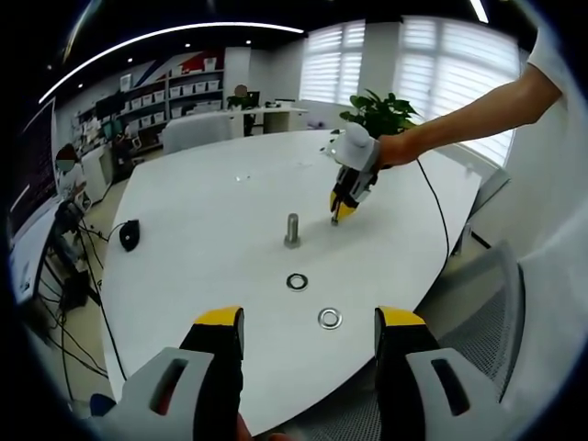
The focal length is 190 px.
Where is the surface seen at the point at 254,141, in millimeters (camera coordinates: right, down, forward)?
(-276, -469, 1003)

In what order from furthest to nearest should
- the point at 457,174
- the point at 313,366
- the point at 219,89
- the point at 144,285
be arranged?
the point at 219,89
the point at 457,174
the point at 144,285
the point at 313,366

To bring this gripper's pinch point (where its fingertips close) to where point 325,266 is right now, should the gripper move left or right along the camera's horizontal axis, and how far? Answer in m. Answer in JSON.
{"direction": "right", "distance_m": 0.035}

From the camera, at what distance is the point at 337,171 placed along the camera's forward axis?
0.711m

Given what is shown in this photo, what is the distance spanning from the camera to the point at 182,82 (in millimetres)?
3292

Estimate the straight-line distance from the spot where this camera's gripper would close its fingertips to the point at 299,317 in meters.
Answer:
0.162

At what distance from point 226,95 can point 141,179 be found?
198.91 inches

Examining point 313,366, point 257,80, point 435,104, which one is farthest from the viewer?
point 257,80

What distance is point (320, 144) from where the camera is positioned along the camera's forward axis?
1027 mm

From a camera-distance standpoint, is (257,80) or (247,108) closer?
(247,108)

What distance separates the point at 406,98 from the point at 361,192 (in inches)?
110.97

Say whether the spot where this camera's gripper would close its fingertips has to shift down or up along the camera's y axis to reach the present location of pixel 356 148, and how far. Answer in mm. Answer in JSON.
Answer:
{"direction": "up", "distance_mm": 180}

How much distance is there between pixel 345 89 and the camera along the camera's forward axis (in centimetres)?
294.5

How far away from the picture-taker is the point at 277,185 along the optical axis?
58.0 cm

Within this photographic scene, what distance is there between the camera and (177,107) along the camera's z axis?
3.605 m

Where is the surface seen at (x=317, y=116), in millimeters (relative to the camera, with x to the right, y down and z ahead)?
(293, -2355, 3735)

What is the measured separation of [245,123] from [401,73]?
2.948 metres

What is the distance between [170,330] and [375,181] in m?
0.427

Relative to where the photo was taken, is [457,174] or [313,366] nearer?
[313,366]

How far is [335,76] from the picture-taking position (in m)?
2.989

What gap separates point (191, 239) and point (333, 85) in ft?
13.149

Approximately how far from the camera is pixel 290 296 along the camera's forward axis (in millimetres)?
287

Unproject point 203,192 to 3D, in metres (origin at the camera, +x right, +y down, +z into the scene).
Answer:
(-0.300, -0.097, 0.521)

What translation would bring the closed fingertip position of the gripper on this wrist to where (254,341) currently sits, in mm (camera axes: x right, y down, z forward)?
(-70, 98, 107)

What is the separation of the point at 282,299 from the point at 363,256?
0.590 feet

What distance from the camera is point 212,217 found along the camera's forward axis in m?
0.431

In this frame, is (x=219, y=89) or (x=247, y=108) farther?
(x=219, y=89)
